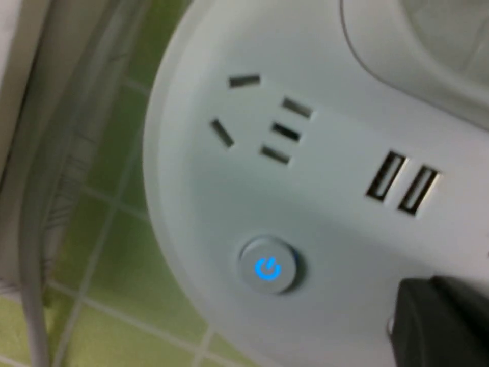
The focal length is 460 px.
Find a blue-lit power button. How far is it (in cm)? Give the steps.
Location: (268, 263)
Endpoints: (240, 255), (295, 274)
Size in pixels = √((295 - 240)² + (274 - 255)²) = 58 px
Actual size ≈ 1.5 cm
Depth = focal length · actual size / size in pixels = 460 · 1.5 / 58 = 11.9 cm
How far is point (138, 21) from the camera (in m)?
0.138
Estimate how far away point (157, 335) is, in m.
0.168
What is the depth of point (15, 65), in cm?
11.5
